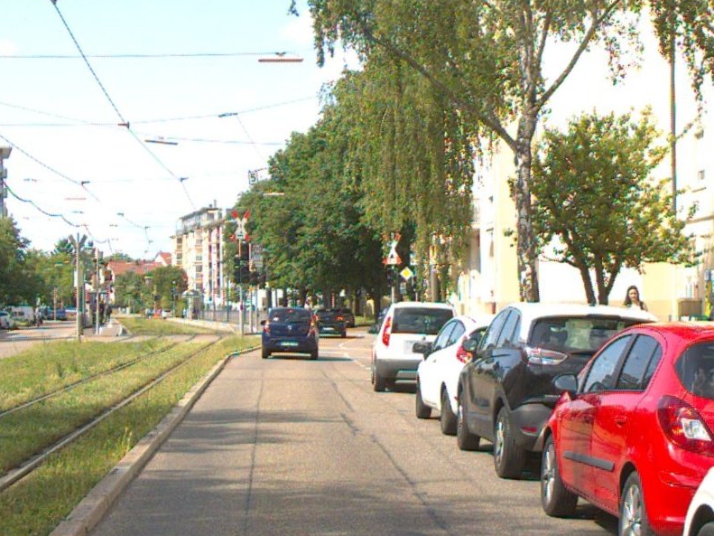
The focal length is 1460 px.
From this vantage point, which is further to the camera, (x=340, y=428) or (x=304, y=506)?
(x=340, y=428)

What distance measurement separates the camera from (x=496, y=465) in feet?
47.8

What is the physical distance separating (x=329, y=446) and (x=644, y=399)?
7.61m

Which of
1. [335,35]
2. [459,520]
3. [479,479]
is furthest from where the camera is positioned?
[335,35]

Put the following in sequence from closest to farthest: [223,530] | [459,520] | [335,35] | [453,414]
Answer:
[223,530] → [459,520] → [453,414] → [335,35]

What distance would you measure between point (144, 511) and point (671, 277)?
41.3m

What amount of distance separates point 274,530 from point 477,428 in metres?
5.71

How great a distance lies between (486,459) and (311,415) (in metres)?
5.78

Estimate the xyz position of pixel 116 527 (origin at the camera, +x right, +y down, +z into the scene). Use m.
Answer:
(-1.66, 1.71, 10.00)

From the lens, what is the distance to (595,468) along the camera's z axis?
9.92 m

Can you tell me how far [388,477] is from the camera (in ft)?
43.1

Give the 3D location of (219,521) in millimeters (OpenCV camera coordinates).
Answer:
(-988, 1738, 10450)

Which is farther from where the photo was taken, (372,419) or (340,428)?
(372,419)

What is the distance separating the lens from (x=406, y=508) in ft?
37.4

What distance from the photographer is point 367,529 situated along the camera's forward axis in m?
9.99

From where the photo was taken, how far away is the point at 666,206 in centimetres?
4190

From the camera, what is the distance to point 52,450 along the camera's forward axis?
15616 mm

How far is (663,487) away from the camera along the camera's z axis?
8363mm

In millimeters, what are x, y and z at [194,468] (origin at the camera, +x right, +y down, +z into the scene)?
(-1527, 1794, 13577)

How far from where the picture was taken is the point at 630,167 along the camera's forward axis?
4265 cm

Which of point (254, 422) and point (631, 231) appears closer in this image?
point (254, 422)

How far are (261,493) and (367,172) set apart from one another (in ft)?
94.4

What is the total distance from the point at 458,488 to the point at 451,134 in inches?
1098
